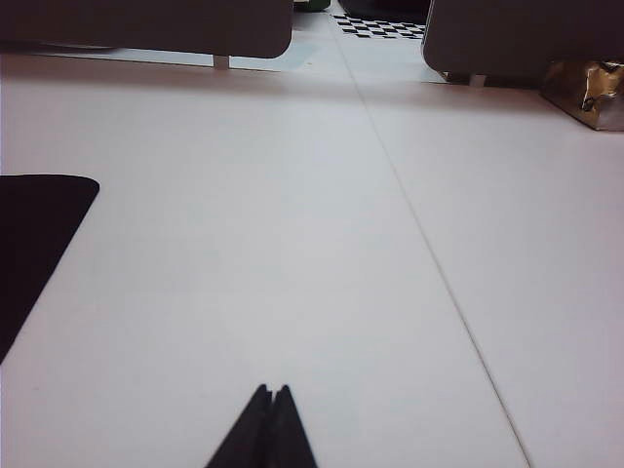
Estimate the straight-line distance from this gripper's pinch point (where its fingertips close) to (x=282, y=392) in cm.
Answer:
14.0

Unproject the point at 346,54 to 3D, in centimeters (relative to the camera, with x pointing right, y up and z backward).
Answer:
(5.2, 32.1, -79.9)

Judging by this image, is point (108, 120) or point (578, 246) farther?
point (108, 120)

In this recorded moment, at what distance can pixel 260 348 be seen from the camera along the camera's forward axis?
0.847 feet

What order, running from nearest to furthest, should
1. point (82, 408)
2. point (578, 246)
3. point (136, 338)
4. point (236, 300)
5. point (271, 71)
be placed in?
point (82, 408)
point (136, 338)
point (236, 300)
point (578, 246)
point (271, 71)

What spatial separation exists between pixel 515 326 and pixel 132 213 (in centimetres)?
29.4

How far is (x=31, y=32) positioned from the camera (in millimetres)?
607

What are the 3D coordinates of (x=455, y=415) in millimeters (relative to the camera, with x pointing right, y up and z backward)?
(73, -97, -235)

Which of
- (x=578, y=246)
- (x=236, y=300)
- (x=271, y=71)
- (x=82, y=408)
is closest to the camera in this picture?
(x=82, y=408)

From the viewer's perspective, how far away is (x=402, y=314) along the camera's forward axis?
29.1cm

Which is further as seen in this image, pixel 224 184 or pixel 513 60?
pixel 513 60

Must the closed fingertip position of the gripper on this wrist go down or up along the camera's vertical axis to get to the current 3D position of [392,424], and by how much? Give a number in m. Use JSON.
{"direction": "down", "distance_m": 0.061}

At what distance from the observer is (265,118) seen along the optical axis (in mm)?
533

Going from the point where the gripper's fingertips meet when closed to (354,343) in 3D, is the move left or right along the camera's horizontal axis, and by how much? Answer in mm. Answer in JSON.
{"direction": "right", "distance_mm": 31}

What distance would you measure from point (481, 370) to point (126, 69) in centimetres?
59.5

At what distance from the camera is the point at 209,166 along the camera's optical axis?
0.425 meters

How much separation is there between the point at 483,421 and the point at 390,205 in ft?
0.683

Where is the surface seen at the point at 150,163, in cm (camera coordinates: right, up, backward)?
(-15.7, 6.5, -41.9)

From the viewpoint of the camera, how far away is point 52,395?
0.731 feet

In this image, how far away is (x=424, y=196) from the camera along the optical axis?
16.48 inches

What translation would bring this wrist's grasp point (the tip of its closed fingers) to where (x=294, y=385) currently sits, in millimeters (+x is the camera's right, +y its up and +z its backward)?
(-3, -46, -144)

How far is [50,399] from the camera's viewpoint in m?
0.221

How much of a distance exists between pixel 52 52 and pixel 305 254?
0.571 metres

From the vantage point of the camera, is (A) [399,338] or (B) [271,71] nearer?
(A) [399,338]

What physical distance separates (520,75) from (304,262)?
0.570 m

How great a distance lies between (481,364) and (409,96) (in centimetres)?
47.3

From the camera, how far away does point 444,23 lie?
2.135 ft
